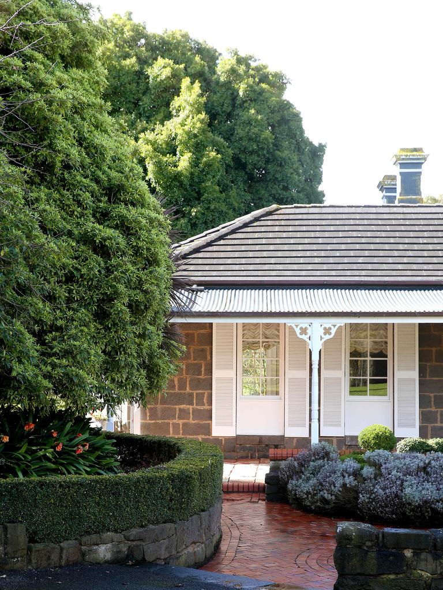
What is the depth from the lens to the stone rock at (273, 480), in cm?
950.0
